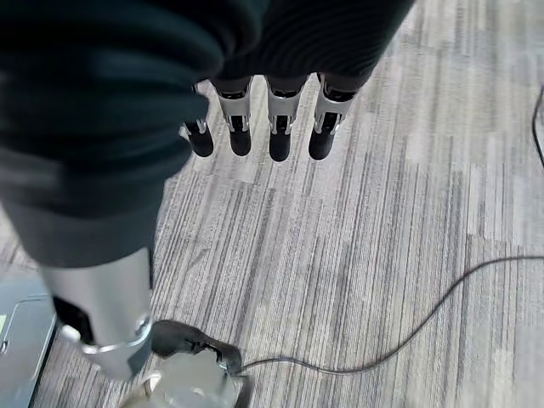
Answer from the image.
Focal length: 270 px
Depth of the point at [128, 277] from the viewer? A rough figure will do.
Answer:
7 cm
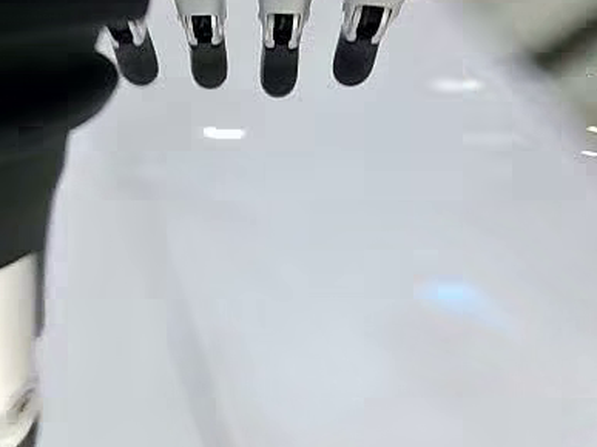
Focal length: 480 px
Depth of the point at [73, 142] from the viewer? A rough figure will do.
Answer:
60 cm
